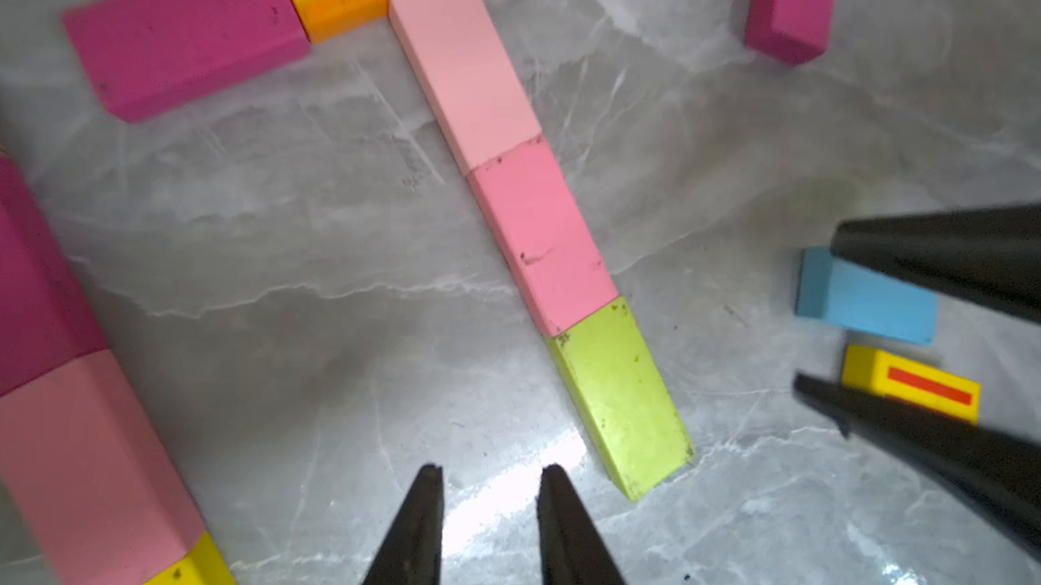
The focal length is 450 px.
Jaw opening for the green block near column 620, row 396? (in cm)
3.2 cm
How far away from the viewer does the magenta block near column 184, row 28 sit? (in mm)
133 mm
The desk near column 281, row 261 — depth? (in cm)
14.9 cm
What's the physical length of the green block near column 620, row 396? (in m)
0.061 m
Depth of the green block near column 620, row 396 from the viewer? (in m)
0.156 m
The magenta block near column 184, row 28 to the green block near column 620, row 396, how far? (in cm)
17.6 cm
